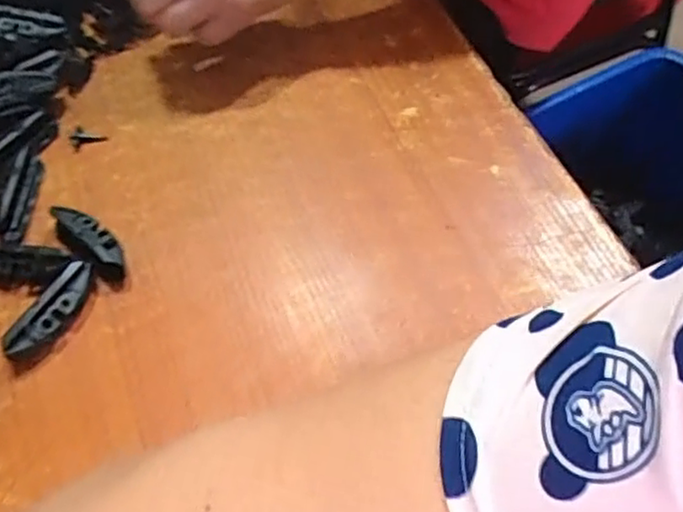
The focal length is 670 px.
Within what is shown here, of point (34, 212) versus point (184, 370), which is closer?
point (184, 370)

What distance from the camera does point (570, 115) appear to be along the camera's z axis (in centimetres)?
90.7

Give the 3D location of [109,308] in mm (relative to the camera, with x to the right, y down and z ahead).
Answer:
(-146, 33, 418)

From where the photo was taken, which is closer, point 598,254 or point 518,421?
point 518,421

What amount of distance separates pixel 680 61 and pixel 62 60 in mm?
771

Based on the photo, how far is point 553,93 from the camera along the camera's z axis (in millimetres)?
904

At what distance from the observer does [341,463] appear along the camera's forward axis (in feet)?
0.64

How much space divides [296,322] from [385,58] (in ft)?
0.76

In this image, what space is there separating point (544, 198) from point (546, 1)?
1.186ft

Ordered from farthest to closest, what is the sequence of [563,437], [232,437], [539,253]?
[539,253]
[232,437]
[563,437]

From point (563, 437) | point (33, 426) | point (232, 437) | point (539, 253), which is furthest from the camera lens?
point (539, 253)

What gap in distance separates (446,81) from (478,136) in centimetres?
5.2

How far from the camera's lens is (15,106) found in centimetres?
47.6

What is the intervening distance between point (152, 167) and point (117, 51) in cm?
12.2

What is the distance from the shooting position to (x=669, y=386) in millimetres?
165

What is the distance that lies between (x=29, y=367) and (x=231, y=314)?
124mm

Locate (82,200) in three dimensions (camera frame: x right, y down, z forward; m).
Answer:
(-0.179, -0.038, 0.461)

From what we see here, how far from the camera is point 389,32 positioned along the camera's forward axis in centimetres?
52.8

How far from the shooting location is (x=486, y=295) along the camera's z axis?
0.41 metres

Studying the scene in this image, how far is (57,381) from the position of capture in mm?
394

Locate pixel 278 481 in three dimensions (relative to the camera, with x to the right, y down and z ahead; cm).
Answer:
(-1.9, 6.7, 20.1)

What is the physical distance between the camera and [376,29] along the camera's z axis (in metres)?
0.53
